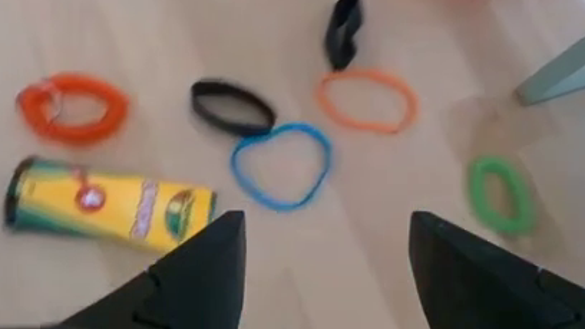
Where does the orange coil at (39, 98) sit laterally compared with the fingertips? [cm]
15.6 cm to the left.
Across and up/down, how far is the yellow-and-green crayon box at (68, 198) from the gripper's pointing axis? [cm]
You'd move 12.7 cm to the left and 5.1 cm down.
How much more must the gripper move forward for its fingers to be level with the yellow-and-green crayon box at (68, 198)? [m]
Still 0.122 m.
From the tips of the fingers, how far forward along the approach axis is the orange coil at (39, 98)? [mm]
Something like 165 mm.
